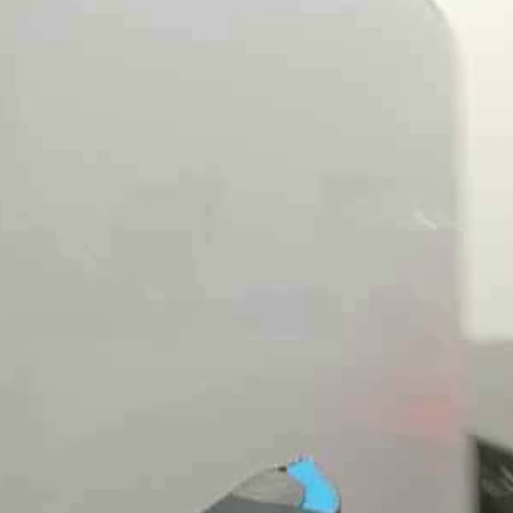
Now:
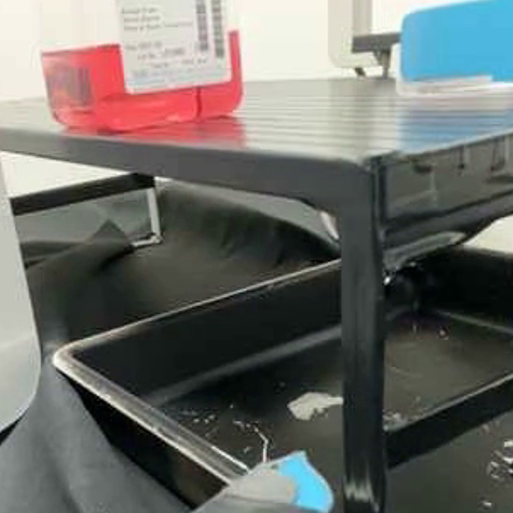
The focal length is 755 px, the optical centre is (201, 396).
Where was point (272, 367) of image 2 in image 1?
out of view
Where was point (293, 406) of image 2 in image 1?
out of view
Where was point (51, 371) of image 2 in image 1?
out of view
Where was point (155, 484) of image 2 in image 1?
out of view
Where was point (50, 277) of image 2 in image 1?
out of view
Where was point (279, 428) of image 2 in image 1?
out of view
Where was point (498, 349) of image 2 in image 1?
out of view
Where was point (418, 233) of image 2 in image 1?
out of view
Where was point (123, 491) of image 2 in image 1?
out of view
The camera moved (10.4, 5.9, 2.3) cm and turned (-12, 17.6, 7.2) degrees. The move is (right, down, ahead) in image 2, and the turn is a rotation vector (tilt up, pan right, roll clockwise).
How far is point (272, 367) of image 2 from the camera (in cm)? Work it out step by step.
Match in image 1: out of view, so can't triangulate
Depth by eye ≈ 44.1 cm
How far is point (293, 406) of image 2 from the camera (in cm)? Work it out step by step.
Match in image 1: out of view, so can't triangulate
Depth by eye ≈ 39.5 cm
